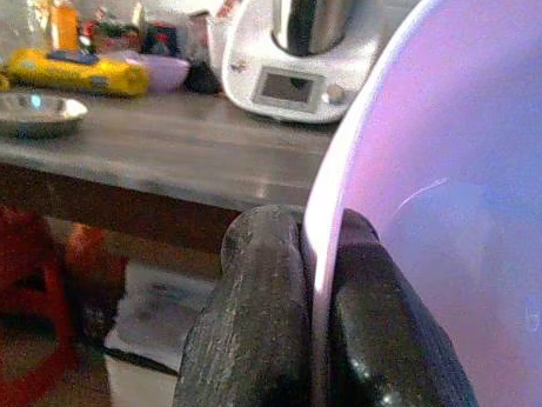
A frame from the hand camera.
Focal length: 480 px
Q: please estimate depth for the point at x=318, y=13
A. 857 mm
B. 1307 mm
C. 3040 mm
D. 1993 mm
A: A.
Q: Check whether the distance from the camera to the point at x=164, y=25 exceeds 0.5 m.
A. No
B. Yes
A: B.
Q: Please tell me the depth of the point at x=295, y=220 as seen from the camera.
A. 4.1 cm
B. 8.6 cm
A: B.
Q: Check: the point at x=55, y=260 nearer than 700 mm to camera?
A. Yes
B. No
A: B.
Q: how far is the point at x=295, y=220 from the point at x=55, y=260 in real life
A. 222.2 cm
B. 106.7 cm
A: B.
